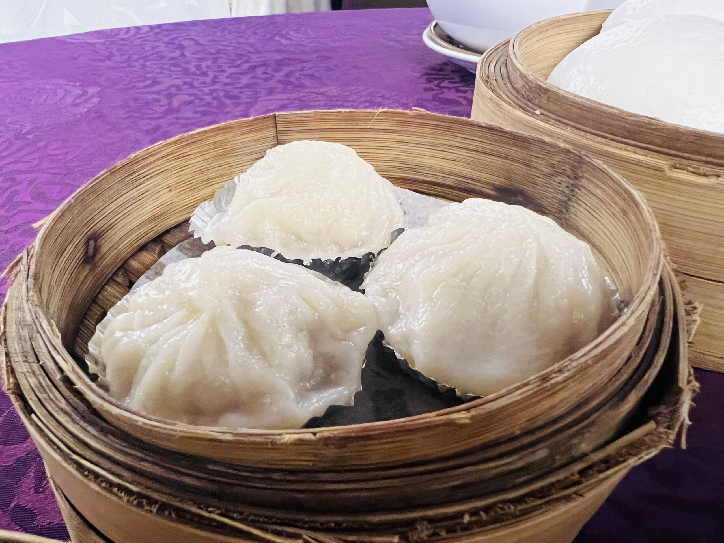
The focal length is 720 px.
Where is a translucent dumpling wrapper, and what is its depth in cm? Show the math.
Position in the image: (236, 342)
Endpoints: (90, 348), (373, 335)
Span in pixels = √((373 - 90)² + (348 - 335)²) = 283 px
Actual span ≈ 6.5 cm
Depth = focal length × actual span / span in pixels = 720 × 6.5 / 283 = 16.5 cm
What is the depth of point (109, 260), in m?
0.186
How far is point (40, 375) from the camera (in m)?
0.134
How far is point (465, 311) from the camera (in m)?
0.169
